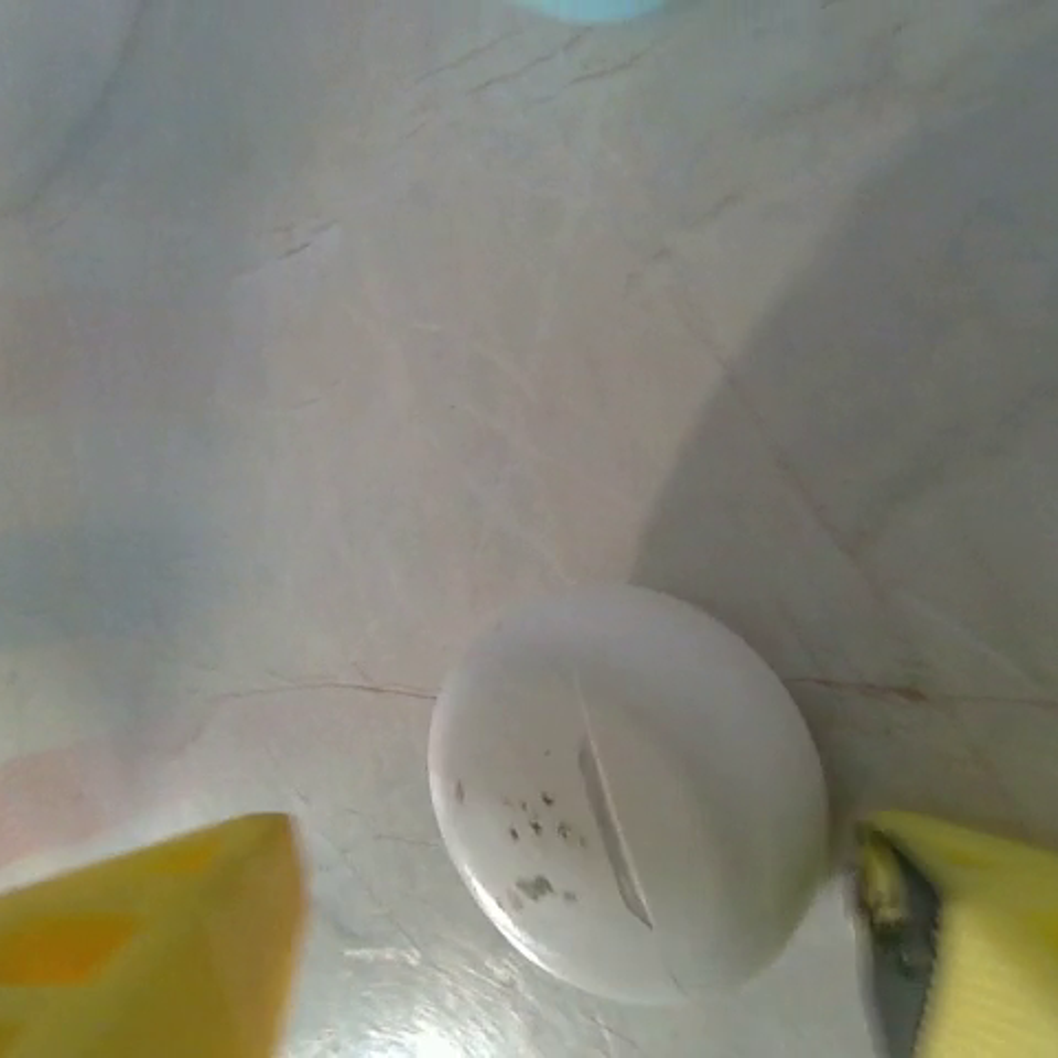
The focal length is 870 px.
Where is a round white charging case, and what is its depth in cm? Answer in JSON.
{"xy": [629, 781], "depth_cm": 8.5}
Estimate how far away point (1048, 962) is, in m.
0.062
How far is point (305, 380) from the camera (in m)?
0.159
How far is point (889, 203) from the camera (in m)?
0.086
